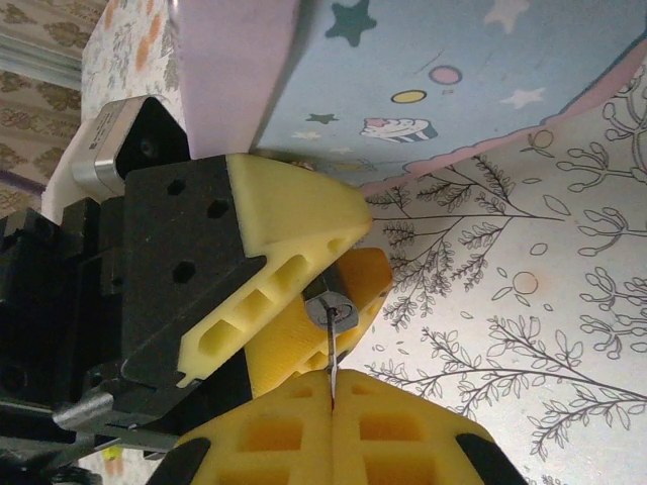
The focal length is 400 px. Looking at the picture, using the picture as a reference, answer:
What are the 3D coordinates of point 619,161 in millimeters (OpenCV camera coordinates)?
(98, -27, 131)

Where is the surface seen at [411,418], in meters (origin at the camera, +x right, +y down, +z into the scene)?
(0.015, 0.032, 0.070)

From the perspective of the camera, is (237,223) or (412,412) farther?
(237,223)

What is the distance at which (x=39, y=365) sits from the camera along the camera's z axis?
0.291 ft

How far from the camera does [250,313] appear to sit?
0.099m

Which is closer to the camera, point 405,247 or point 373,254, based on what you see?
point 373,254

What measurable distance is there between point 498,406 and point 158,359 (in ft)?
0.433

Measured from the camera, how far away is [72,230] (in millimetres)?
113

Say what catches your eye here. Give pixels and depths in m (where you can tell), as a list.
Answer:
- key (331, 364)
- padlock (331, 310): 0.114 m

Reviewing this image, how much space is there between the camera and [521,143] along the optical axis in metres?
0.154

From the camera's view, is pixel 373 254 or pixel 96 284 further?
pixel 373 254

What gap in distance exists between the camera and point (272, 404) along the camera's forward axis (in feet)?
0.244

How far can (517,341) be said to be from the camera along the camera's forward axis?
0.152m

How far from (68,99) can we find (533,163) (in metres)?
0.841

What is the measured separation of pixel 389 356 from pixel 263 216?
12.8 centimetres

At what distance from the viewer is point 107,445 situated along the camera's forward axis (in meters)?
0.105

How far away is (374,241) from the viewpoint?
0.204 m

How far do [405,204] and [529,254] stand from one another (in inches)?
2.40
